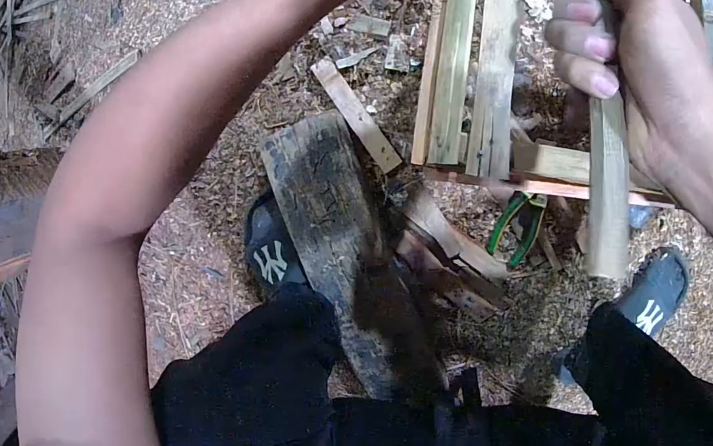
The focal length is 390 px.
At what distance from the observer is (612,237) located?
14.1cm

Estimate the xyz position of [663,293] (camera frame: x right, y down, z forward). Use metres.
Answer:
(0.430, 0.121, 0.419)

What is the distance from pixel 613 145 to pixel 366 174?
0.380m

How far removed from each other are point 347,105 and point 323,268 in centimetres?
21.4

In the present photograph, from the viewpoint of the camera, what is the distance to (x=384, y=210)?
0.512m

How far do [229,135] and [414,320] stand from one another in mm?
372

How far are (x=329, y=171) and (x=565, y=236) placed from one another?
1.063 feet

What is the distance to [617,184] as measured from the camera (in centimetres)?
14.3

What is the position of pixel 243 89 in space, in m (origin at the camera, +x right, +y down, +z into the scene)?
(-0.073, -0.079, 0.222)

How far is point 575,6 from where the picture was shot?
15.6 cm

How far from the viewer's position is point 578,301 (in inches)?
19.34

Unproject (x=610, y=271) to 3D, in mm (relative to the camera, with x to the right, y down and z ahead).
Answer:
(109, 24, 141)

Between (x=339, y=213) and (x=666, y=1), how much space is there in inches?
16.29

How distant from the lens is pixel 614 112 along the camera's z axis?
0.148m

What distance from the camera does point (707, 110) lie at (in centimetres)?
10.8

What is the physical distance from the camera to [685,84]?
11.0 centimetres

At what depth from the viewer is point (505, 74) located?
0.758 feet
